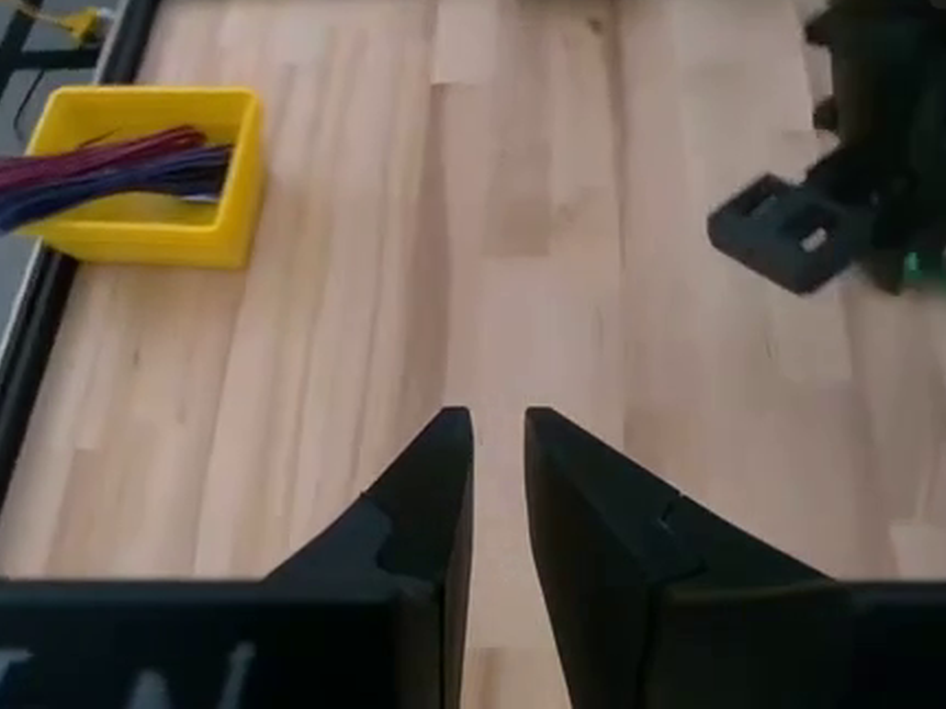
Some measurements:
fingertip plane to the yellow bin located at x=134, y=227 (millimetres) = 334
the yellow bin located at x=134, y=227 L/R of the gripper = left
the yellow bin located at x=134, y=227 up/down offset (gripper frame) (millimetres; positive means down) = 40
